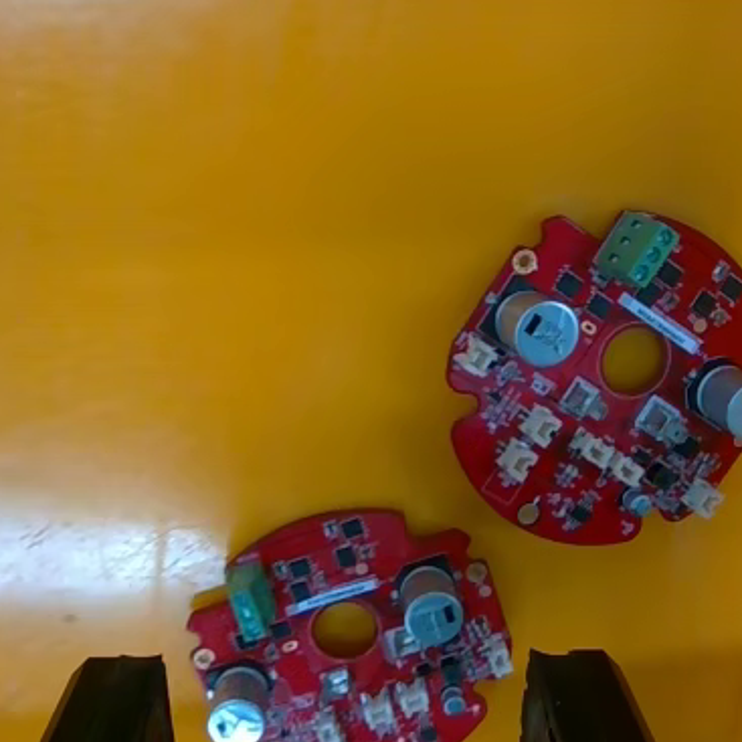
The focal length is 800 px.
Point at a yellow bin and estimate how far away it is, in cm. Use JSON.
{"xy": [205, 102], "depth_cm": 18.5}
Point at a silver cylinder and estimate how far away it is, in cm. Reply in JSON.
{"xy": [726, 397], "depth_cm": 20.3}
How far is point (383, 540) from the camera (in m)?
0.23
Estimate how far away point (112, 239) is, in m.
0.20
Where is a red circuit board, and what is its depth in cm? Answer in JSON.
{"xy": [371, 559], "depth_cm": 22.8}
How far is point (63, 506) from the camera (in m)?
0.22
